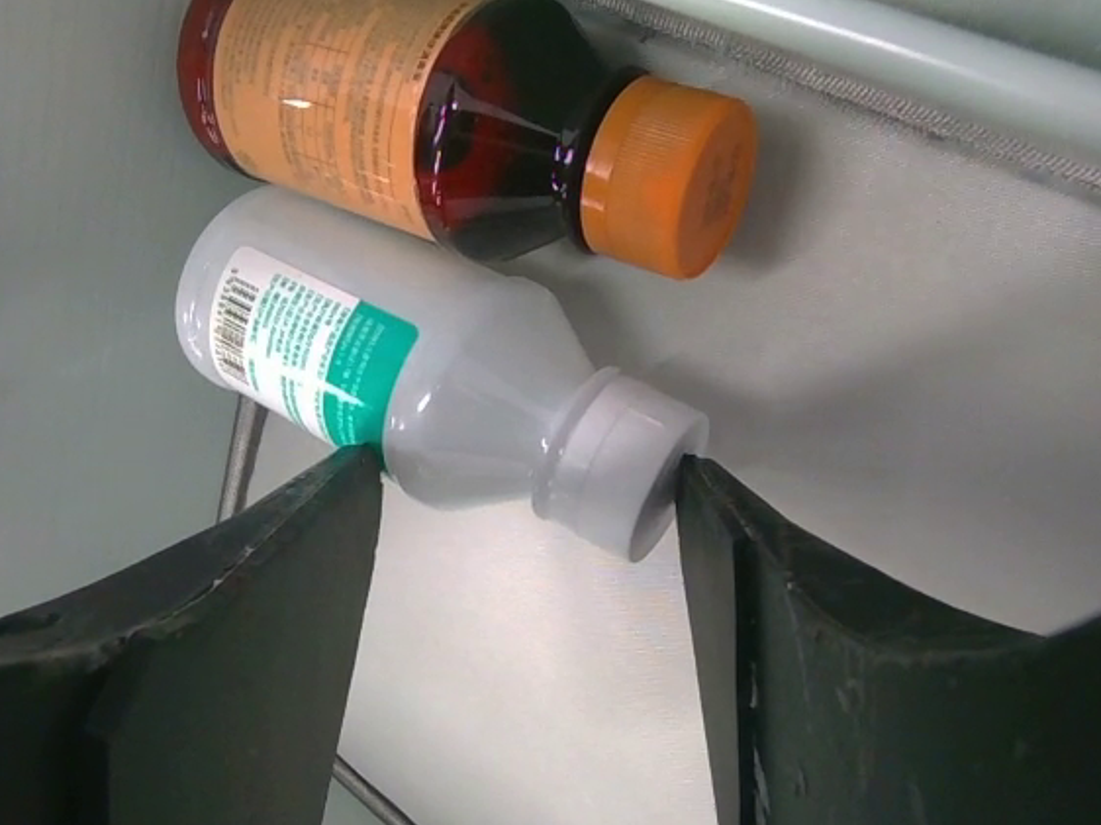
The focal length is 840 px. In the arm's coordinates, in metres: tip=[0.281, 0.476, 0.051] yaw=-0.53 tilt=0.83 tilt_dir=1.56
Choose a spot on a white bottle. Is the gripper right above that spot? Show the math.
White bottle: at (410, 351)
Spot straight below the gripper: (526, 468)
Offset right in the image ≈ -0.011 m
Offset up in the image ≈ 0.023 m
Image right, in the arm's axes = (cos(yaw), sin(yaw)) = (cos(-0.53), sin(-0.53)) = (0.863, -0.506)
Image up, in the arm's axes = (-sin(yaw), cos(yaw)) = (0.506, 0.863)
Move = offset right · image right + offset up · image up = -0.011 · (0.863, -0.506) + 0.023 · (0.506, 0.863) = (0.002, 0.025) m
New position = tip + move = (0.281, 0.476) + (0.002, 0.025) = (0.283, 0.501) m
Distance to move = √(0.002² + 0.025²) = 0.025 m
Lined up (within 0.02 m)? 0.025 ≥ 0.02, so no
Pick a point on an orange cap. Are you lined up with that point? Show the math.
Orange cap: at (674, 145)
Spot straight below the gripper: (526, 468)
Offset right in the image ≈ 0.032 m
Offset up in the image ≈ 0.054 m
Image right, in the arm's axes = (cos(yaw), sin(yaw)) = (cos(-0.53), sin(-0.53)) = (0.863, -0.506)
Image up, in the arm's axes = (-sin(yaw), cos(yaw)) = (0.506, 0.863)
Move = offset right · image right + offset up · image up = 0.032 · (0.863, -0.506) + 0.054 · (0.506, 0.863) = (0.055, 0.030) m
New position = tip + move = (0.281, 0.476) + (0.055, 0.030) = (0.336, 0.506) m
Distance to move = √(0.055² + 0.030²) = 0.063 m
Lined up (within 0.02 m)? 0.063 ≥ 0.02, so no
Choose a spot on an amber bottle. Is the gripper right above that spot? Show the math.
Amber bottle: at (410, 97)
Spot straight below the gripper: (526, 468)
Offset right in the image ≈ -0.006 m
Offset up in the image ≈ 0.062 m
Image right, in the arm's axes = (cos(yaw), sin(yaw)) = (cos(-0.53), sin(-0.53)) = (0.863, -0.506)
Image up, in the arm's axes = (-sin(yaw), cos(yaw)) = (0.506, 0.863)
Move = offset right · image right + offset up · image up = -0.006 · (0.863, -0.506) + 0.062 · (0.506, 0.863) = (0.026, 0.057) m
New position = tip + move = (0.281, 0.476) + (0.026, 0.057) = (0.307, 0.533) m
Distance to move = √(0.026² + 0.057²) = 0.063 m
Lined up (within 0.02 m)? 0.063 ≥ 0.02, so no
